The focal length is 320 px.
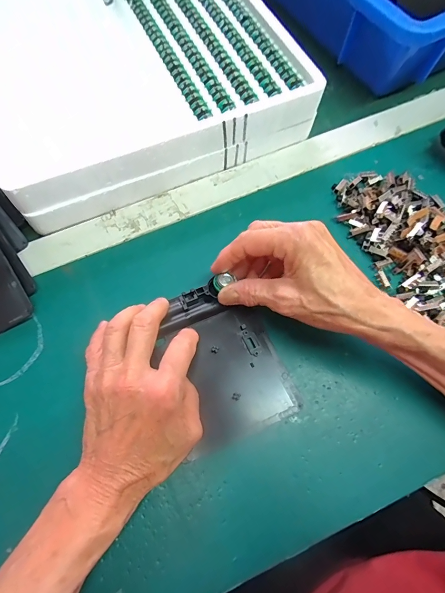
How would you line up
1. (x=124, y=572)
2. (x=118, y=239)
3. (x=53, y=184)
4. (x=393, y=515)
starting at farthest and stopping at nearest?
1. (x=393, y=515)
2. (x=118, y=239)
3. (x=53, y=184)
4. (x=124, y=572)

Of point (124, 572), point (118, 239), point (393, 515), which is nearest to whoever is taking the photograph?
point (124, 572)

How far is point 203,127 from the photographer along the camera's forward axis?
1.015 ft

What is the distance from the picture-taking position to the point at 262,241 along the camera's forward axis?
242mm

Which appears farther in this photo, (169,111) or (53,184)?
(169,111)

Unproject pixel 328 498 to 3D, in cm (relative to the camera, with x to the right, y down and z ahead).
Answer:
(7.8, 15.1, 23.1)

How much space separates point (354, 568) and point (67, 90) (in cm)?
56.3

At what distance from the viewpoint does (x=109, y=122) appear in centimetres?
32.4

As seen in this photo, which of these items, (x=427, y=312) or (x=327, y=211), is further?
(x=327, y=211)

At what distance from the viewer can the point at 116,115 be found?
0.330 m

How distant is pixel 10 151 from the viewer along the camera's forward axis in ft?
0.929

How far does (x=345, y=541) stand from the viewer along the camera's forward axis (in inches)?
13.93

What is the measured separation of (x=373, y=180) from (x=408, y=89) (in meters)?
0.180

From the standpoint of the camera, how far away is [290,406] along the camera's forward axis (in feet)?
0.836

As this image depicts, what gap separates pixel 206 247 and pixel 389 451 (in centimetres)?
23.4

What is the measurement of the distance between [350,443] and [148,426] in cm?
15.9

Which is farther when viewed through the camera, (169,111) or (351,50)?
(351,50)

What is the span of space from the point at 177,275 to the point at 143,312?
0.295 feet

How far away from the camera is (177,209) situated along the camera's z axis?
33.5cm

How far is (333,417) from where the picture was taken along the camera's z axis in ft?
0.840

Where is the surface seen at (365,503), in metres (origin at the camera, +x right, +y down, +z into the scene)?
(0.105, 0.154, 0.232)

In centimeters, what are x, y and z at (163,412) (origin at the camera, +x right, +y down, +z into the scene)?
(-3.9, 7.6, 19.8)

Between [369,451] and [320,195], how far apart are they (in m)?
0.247
